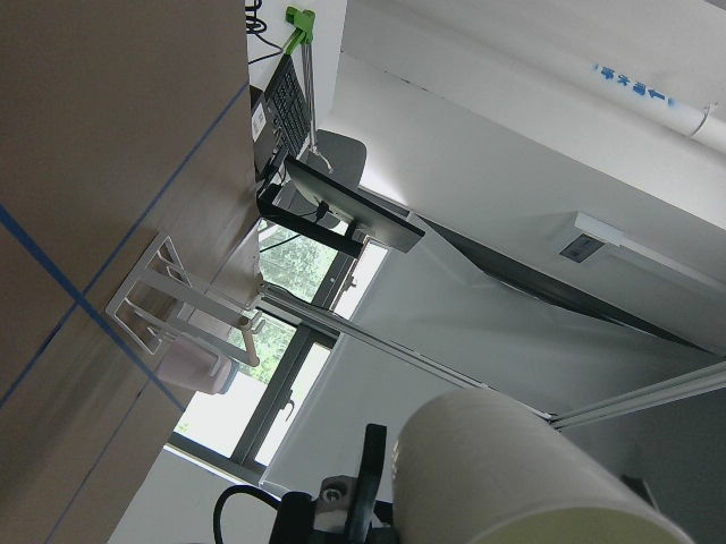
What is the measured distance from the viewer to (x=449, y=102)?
2.304 m

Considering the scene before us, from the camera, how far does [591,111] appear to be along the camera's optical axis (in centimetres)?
238.3

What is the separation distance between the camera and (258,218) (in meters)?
1.155

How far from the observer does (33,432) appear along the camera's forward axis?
0.648 meters

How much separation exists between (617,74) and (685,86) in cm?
47.7

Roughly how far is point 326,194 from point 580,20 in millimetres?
2031

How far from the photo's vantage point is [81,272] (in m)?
0.591

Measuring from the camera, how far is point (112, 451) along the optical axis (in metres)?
0.952

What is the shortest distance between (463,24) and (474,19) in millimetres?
54

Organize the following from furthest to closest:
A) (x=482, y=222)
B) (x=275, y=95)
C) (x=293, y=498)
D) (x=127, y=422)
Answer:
(x=482, y=222) → (x=275, y=95) → (x=127, y=422) → (x=293, y=498)

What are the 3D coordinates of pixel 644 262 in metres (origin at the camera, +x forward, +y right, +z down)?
(2.577, 1.375, -0.062)

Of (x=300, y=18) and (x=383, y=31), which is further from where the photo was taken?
(x=383, y=31)

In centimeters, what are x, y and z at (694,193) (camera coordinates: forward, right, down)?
(229.3, 144.4, -35.7)

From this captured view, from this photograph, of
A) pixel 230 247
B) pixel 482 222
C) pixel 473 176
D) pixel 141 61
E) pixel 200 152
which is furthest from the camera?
pixel 482 222

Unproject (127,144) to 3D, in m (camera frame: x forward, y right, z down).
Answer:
(0.564, -0.253, -0.140)

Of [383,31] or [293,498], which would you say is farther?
[383,31]

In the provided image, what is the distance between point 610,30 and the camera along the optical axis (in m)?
2.456

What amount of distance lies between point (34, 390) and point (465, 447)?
594 millimetres

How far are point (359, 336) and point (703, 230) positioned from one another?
1.766 metres

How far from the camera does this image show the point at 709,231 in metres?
2.305

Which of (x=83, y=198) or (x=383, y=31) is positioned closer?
(x=83, y=198)

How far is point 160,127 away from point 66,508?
65.8cm

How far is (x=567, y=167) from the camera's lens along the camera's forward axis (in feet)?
7.642
